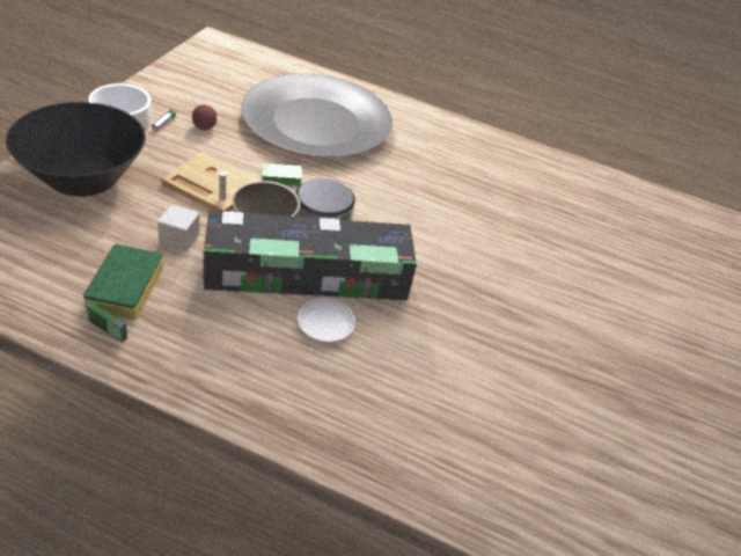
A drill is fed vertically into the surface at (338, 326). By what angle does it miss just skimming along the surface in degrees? 90°
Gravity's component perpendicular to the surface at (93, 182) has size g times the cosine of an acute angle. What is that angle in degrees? 58°
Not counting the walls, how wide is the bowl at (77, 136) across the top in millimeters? 171 millimetres
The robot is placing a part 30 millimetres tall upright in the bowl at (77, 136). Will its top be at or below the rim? yes
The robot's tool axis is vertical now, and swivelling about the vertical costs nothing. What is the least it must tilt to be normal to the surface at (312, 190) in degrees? 0°
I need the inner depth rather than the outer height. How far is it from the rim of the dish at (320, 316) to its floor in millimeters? 9 millimetres
